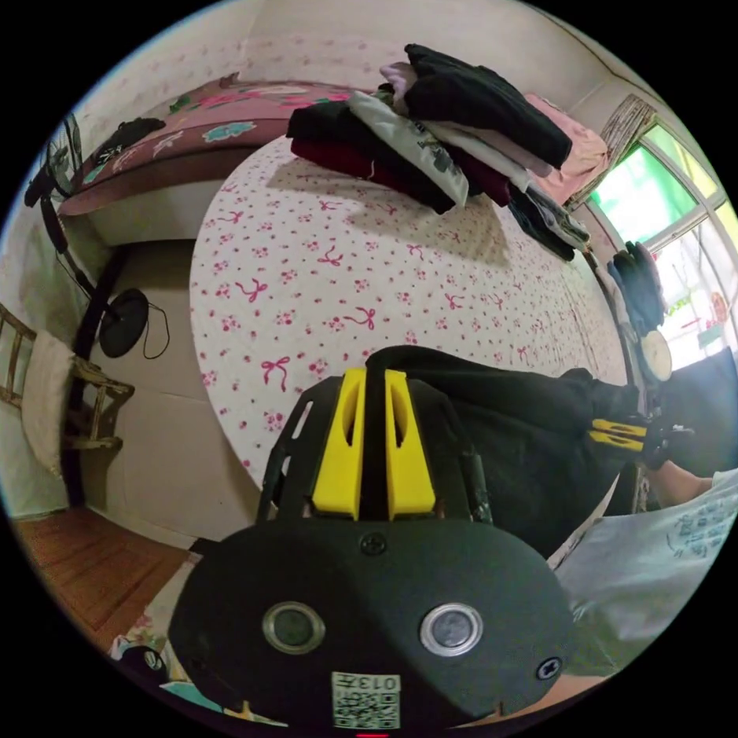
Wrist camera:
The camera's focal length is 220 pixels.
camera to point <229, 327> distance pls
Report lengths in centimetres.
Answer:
20.3 cm
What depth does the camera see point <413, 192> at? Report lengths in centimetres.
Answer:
32.5 cm
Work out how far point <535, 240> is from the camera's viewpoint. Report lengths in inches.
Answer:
19.3 in
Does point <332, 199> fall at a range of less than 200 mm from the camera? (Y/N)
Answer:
N
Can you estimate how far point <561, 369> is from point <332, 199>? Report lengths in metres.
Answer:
0.536 m
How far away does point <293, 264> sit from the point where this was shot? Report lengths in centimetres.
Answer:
24.5 cm
